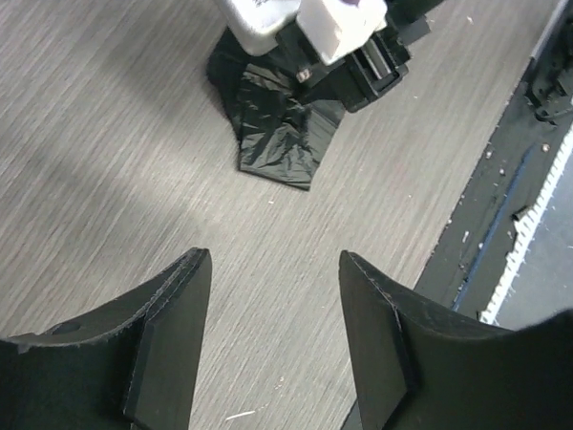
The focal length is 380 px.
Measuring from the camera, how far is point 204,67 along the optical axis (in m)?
0.26

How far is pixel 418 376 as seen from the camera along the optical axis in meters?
0.07

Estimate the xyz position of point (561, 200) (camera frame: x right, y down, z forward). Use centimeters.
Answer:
(34.1, -1.8, 46.3)

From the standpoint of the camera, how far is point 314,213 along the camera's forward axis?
1.024ft

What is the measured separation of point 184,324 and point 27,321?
0.18 m

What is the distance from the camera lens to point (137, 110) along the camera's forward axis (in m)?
0.25

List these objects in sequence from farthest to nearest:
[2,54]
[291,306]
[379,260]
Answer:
1. [379,260]
2. [291,306]
3. [2,54]

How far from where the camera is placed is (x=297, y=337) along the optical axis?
1.028 ft

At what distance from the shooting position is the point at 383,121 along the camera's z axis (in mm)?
337

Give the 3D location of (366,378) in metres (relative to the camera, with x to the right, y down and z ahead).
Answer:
(0.022, 0.046, 0.105)

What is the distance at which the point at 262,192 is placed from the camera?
29.0cm

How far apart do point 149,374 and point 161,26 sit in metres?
0.24

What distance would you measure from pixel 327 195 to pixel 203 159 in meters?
0.11

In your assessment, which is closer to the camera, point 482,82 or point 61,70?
point 61,70

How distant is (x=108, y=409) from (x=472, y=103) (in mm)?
419

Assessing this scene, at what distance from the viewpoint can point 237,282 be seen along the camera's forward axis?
0.941 ft

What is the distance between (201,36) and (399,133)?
19.2 centimetres

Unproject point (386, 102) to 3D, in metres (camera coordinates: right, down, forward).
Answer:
(0.090, -0.101, 0.337)

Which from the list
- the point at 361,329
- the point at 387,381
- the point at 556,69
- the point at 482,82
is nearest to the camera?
the point at 387,381

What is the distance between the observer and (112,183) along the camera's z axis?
0.24 meters

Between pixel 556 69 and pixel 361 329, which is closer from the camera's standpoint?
pixel 361 329

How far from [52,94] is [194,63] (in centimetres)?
9.2

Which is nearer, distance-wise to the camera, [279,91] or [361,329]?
[361,329]
